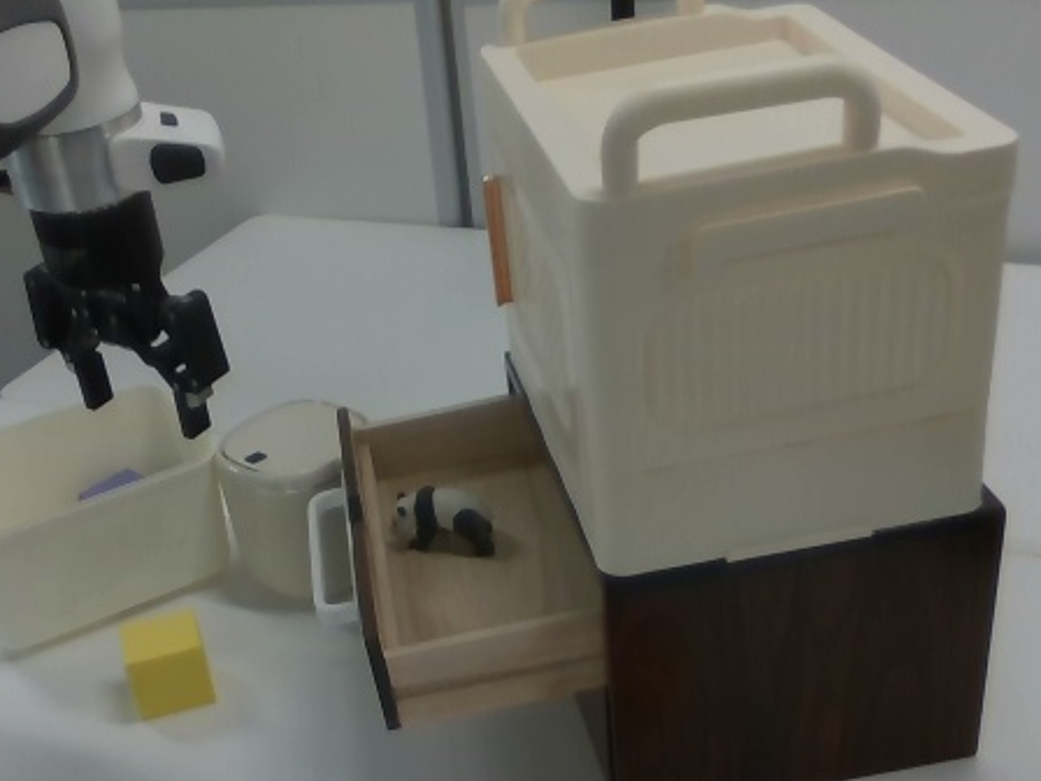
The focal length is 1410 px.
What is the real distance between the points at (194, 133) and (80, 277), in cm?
11.4
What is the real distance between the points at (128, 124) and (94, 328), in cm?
15.2
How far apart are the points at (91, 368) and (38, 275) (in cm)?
7.5
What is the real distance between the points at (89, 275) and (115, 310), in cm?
3.8
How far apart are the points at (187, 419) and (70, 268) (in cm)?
12.5
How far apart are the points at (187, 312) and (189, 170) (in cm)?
8.6
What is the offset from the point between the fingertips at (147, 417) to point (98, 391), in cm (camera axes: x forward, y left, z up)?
1.5, 3.7, 1.9
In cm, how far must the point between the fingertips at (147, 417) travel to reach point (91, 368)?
5.2
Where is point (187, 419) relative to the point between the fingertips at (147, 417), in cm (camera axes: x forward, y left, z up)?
-4.0, -3.4, -0.5
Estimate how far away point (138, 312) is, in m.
0.90
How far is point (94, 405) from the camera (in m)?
0.99
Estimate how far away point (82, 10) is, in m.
0.78
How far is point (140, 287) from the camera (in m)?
0.89
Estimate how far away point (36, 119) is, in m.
0.76
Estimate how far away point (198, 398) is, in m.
0.93
